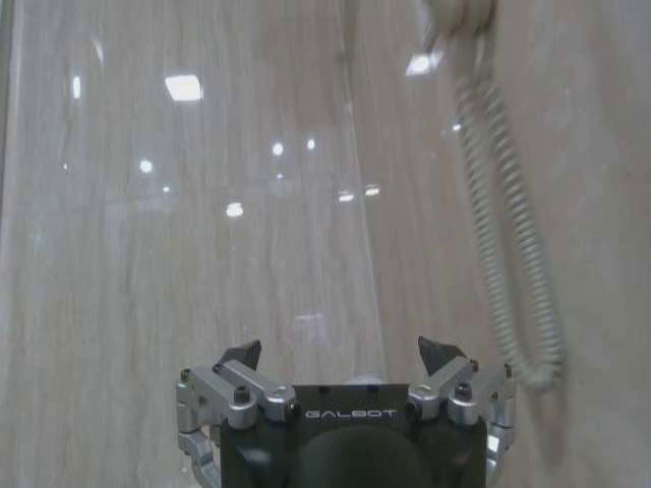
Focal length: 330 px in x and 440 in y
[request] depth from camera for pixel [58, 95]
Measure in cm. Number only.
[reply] 100.7
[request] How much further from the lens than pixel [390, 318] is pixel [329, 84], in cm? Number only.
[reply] 26.4
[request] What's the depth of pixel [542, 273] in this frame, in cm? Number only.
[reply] 30.8
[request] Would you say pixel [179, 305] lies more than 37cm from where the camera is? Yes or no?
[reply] yes
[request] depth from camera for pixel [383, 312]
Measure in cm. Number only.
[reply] 88.1
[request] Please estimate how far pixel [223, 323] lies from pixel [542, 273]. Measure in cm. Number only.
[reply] 79.3
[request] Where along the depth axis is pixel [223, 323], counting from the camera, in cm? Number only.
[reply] 91.5
